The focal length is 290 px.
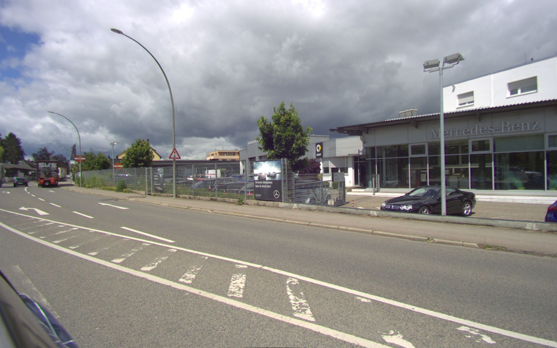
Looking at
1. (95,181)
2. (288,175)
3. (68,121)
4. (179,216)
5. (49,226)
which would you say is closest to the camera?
(49,226)

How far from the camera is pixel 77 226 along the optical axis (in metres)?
9.01

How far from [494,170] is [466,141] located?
560cm

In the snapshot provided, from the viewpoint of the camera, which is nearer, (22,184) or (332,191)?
(332,191)

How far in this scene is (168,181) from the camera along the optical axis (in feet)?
66.2

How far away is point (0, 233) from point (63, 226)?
55.1 inches

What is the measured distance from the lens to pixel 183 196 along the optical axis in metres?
18.6

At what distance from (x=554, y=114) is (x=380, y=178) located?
1019 centimetres

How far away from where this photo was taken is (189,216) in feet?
37.6

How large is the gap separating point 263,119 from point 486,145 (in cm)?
1391

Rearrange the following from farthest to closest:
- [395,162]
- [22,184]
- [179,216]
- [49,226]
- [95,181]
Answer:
[22,184], [95,181], [395,162], [179,216], [49,226]

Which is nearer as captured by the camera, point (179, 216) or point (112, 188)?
point (179, 216)

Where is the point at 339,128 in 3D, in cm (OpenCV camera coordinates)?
(509, -337, 2245)

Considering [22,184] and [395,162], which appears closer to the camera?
[395,162]

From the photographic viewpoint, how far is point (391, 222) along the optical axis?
28.4 ft

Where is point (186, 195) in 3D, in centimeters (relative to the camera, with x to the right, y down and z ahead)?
(-566, 144, 1874)

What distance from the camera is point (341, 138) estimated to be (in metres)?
28.5

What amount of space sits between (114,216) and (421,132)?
1913 centimetres

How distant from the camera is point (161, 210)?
13.9 meters

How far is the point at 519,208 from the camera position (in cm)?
1386

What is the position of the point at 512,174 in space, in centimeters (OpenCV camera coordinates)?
(1433, 6, 1739)

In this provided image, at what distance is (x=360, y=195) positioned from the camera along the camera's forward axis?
21784 millimetres

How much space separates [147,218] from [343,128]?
1619cm
